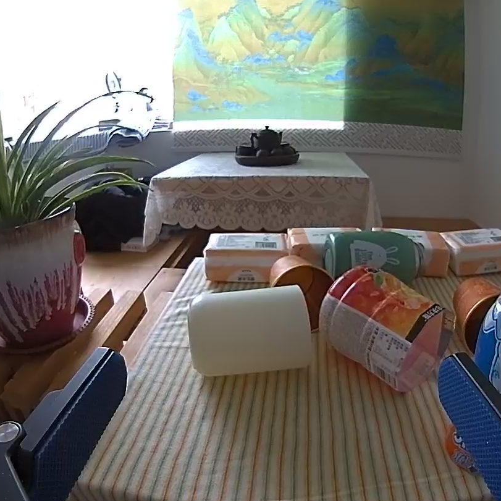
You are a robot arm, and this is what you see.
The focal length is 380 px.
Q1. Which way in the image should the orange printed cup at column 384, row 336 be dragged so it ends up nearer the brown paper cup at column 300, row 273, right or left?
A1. left

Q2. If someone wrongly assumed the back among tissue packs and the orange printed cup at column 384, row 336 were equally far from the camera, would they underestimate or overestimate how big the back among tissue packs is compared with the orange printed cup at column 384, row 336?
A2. underestimate

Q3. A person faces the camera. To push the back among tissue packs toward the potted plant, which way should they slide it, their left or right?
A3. right

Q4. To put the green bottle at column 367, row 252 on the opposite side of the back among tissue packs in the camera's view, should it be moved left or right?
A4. left

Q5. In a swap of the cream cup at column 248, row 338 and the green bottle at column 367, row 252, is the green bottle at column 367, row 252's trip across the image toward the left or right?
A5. left

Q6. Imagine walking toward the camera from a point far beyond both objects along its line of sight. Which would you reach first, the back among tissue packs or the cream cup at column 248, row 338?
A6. the back among tissue packs

